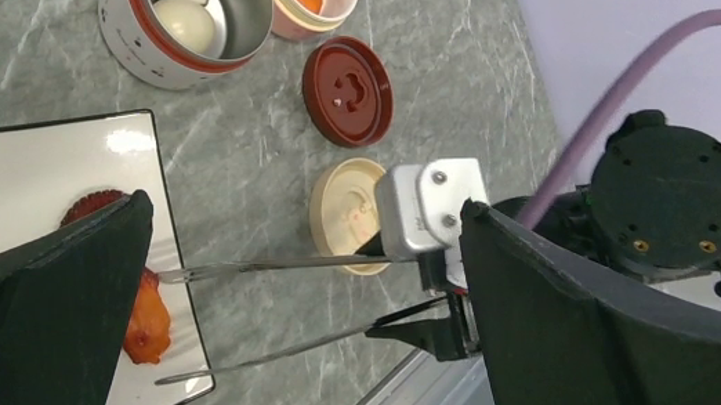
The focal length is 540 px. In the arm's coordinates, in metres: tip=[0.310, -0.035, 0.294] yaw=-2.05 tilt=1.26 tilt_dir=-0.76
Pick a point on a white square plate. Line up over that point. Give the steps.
White square plate: pixel (11, 185)
Spot straight below the gripper: (38, 258)
Offset right in the picture ≈ -0.027 m
Offset up in the picture ≈ 0.043 m
Picture right, in the arm's axes = (cos(yaw), sin(yaw)) = (cos(-2.05), sin(-2.05)) = (-0.461, -0.887)
Picture up, in the arm's axes = (-sin(yaw), cos(yaw)) = (0.887, -0.461)
Move = offset right × picture right + offset up × picture up = -0.027 × (-0.461, -0.887) + 0.043 × (0.887, -0.461) = (0.051, 0.004) m
New position = tip + move = (0.310, -0.035) + (0.051, 0.004) = (0.361, -0.031) m
Distance to move = √(0.051² + 0.004²) = 0.051 m
Lined up before moving (within 0.02 m)? 0.051 ≥ 0.02, so no
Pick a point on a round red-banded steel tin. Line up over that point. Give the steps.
Round red-banded steel tin: pixel (118, 33)
Spot straight below the gripper: (38, 258)
Offset right in the picture ≈ 0.021 m
Offset up in the picture ≈ 0.159 m
Picture right, in the arm's axes = (cos(yaw), sin(yaw)) = (cos(-2.05), sin(-2.05)) = (-0.461, -0.887)
Picture up, in the arm's axes = (-sin(yaw), cos(yaw)) = (0.887, -0.461)
Move = offset right × picture right + offset up × picture up = 0.021 × (-0.461, -0.887) + 0.159 × (0.887, -0.461) = (0.131, -0.092) m
New position = tip + move = (0.310, -0.035) + (0.131, -0.092) = (0.441, -0.127) m
Distance to move = √(0.131² + (-0.092)²) = 0.160 m
Lined up before moving (within 0.02 m)? 0.160 ≥ 0.02, so no
